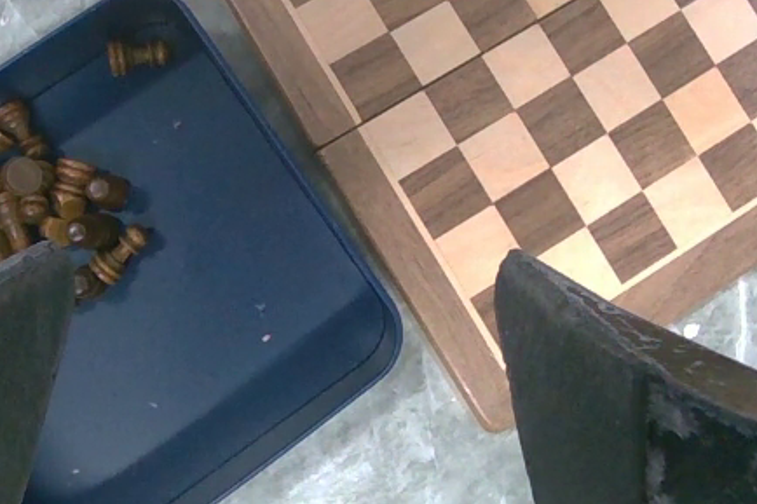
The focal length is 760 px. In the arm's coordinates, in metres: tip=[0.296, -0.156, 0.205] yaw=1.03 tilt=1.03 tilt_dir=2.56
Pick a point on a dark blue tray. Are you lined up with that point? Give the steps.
Dark blue tray: at (255, 253)
Where the gripper would land, going straight down: (273, 269)
Gap right in the image ≈ -0.009 m
Gap up in the image ≈ 0.007 m
Image right, in the arm's axes = (cos(yaw), sin(yaw)) = (cos(1.03), sin(1.03)) = (0.515, 0.857)
Image up, in the arm's axes = (-sin(yaw), cos(yaw)) = (-0.857, 0.515)
Move = gap right × image right + gap up × image up = -0.009 × (0.515, 0.857) + 0.007 × (-0.857, 0.515) = (-0.011, -0.004) m
New position = tip + move = (0.296, -0.156) + (-0.011, -0.004) = (0.285, -0.160) m
Length of the move = √((-0.011)² + (-0.004)²) = 0.012 m
Lined up (within 0.02 m)? 0.012 < 0.02, so yes
